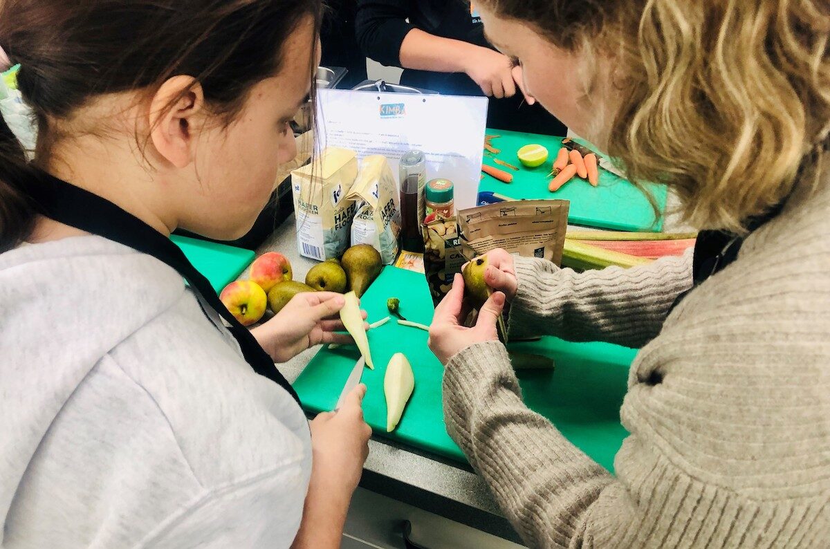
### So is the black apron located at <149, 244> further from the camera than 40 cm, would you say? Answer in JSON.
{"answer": true}

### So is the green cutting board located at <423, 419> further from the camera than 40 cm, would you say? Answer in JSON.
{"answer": true}

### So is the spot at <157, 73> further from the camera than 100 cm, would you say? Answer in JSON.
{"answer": false}

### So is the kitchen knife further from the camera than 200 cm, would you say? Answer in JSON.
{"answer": false}

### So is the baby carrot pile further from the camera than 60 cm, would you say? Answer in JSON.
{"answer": true}

